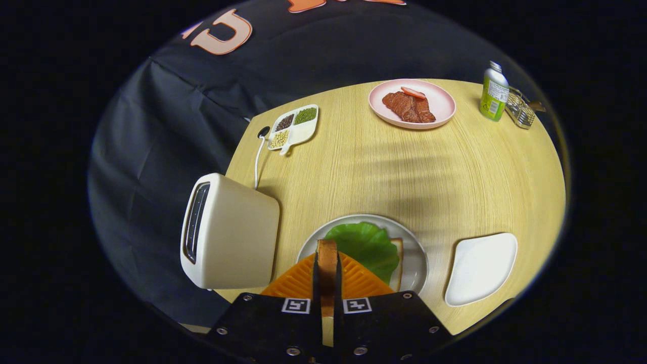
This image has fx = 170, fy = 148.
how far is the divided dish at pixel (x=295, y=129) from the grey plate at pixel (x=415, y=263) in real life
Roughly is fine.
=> roughly 44 cm
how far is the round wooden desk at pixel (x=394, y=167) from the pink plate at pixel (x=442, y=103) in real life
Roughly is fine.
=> roughly 24 cm
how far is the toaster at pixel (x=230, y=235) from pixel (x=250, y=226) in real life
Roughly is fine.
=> roughly 5 cm
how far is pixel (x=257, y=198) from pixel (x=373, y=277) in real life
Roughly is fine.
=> roughly 25 cm
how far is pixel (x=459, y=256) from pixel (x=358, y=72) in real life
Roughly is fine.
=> roughly 67 cm
